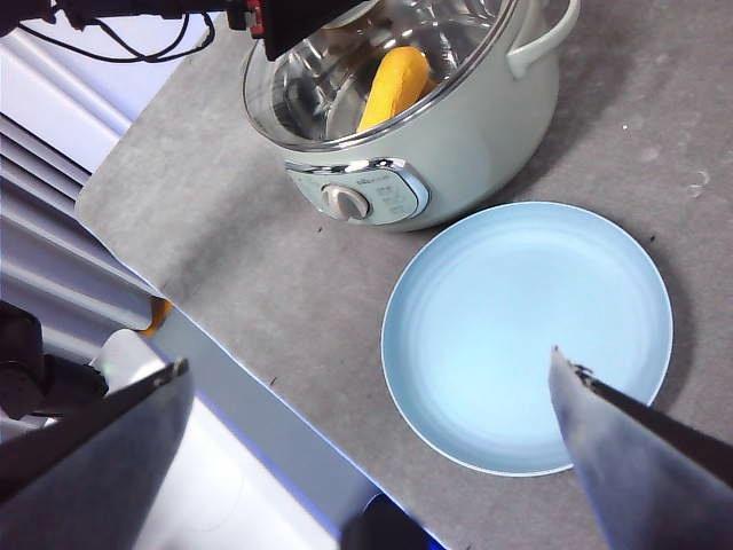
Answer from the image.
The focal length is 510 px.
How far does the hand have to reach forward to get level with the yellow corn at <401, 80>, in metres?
Roughly 0.356 metres
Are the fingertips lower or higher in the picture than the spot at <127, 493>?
Higher
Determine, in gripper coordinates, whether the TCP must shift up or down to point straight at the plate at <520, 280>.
Down
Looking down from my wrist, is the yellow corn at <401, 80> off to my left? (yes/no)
No
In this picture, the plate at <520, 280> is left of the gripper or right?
Right
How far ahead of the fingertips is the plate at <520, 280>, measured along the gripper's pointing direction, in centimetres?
Roughly 24.9 centimetres
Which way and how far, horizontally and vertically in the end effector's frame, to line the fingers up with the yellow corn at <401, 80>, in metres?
0.023 metres right / 0.066 metres up
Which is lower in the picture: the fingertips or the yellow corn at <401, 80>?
The fingertips
